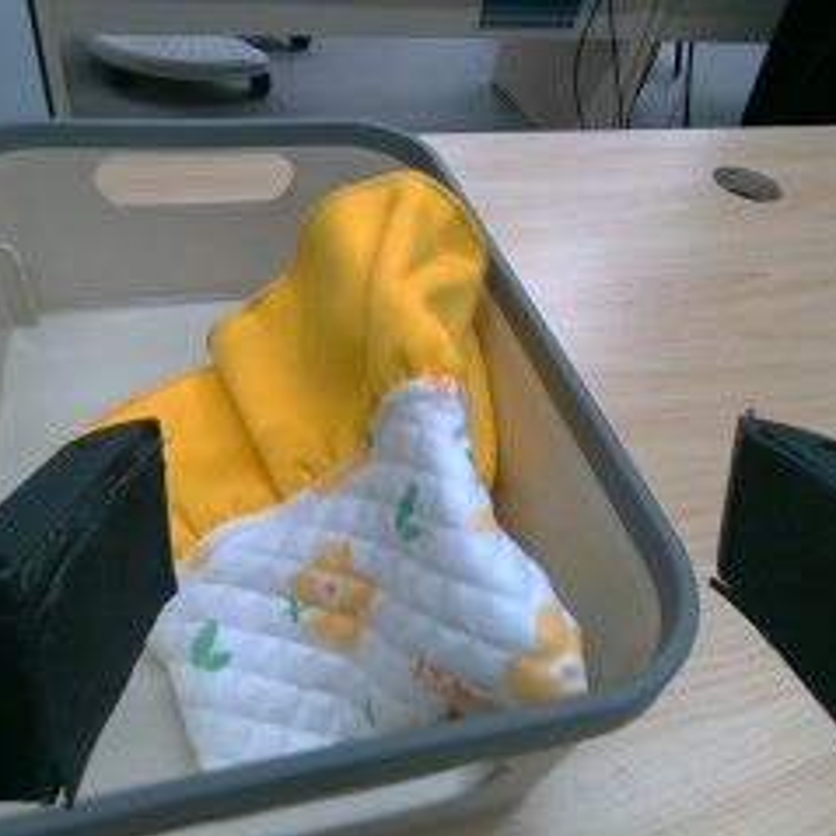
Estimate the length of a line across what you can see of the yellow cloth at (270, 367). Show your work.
Physical size ≈ 12.4 cm
Endpoints: (129, 399), (470, 322)
Size in the image = √((470 − 129)² + (399 − 322)²) = 350 px
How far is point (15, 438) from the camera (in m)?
0.295
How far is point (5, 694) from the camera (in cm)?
6.4
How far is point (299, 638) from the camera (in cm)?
22.0
